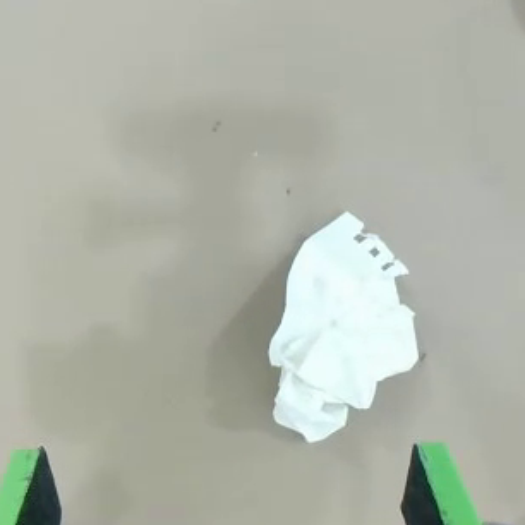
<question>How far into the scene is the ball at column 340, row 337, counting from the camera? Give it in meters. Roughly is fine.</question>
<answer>0.23</answer>
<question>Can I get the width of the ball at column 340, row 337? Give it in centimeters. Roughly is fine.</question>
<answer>6</answer>
